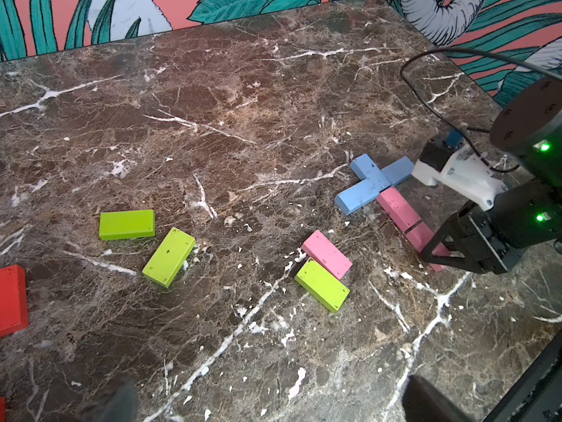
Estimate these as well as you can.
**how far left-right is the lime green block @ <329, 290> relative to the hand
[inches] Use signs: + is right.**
+3

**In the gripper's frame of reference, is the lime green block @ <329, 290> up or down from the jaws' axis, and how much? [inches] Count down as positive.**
+4

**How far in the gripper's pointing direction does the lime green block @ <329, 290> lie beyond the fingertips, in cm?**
20

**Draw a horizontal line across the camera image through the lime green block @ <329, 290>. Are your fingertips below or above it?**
below

